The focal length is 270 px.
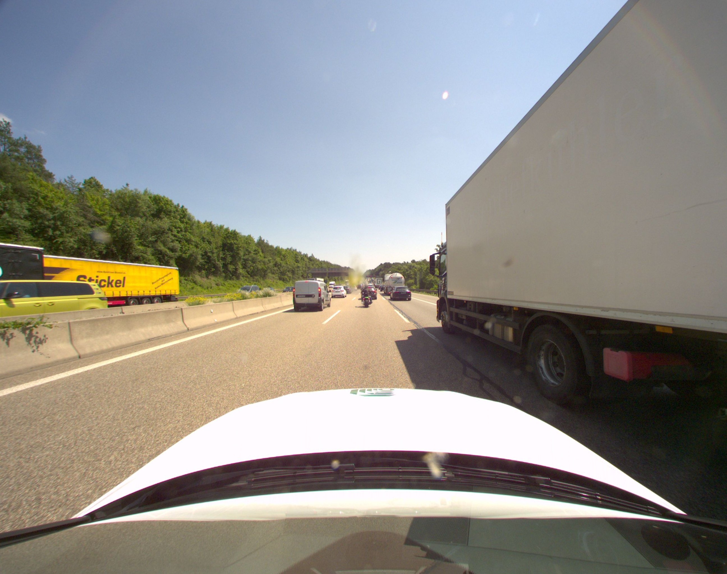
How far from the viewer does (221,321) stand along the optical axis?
11.7m

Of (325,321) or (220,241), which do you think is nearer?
(325,321)

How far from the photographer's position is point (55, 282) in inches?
379

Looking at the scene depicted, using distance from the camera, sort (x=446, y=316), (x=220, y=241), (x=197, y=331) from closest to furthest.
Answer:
1. (x=446, y=316)
2. (x=197, y=331)
3. (x=220, y=241)

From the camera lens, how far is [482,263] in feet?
18.0

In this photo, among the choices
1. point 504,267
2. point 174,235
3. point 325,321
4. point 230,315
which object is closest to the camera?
point 504,267

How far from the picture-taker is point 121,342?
7004mm

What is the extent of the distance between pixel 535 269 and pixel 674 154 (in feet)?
6.12

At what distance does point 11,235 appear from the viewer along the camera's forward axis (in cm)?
2714

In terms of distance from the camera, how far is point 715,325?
1730 mm

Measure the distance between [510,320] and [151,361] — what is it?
7.14 meters

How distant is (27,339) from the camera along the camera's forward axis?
5208mm

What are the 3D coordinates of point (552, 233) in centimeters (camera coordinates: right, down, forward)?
(228, -63, 337)

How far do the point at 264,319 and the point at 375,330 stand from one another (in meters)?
6.35

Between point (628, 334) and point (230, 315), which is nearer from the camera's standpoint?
point (628, 334)

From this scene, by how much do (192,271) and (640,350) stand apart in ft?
206

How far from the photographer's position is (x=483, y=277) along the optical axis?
541cm

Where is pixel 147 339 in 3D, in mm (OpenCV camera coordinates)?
(-6309, 1515, 7758)

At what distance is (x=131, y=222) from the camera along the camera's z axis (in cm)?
4055

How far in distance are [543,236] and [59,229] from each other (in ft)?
161

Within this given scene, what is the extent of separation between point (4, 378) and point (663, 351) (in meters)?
9.57

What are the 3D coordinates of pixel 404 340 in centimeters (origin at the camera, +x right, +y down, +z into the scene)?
(98, 150, 744)
